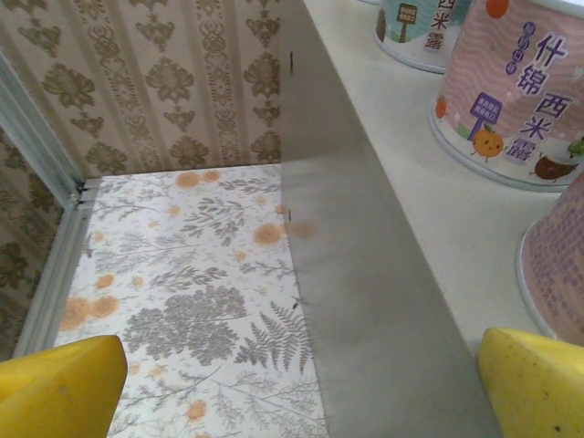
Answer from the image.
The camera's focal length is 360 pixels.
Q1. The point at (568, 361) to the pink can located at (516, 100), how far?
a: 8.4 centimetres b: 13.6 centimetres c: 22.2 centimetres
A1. a

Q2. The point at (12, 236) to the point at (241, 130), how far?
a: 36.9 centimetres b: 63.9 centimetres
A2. a

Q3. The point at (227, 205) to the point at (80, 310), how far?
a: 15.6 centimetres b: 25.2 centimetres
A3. b

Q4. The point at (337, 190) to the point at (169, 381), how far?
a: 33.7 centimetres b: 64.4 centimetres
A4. a

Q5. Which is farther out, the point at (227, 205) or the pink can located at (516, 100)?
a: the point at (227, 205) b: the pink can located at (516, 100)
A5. a

